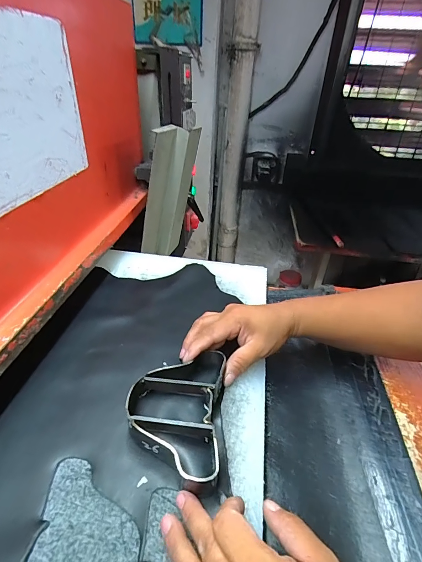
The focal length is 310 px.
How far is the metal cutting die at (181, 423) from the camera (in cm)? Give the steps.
Edges: (204, 352), (205, 496)
Actual size ~ 14.6 cm
Size in the image = sqrt((205 - 204)**2 + (496 - 352)**2) = 144 px
Distance from the camera = focal length * actual size / size in the image = 310 * 14.6 / 144 = 31.4 cm
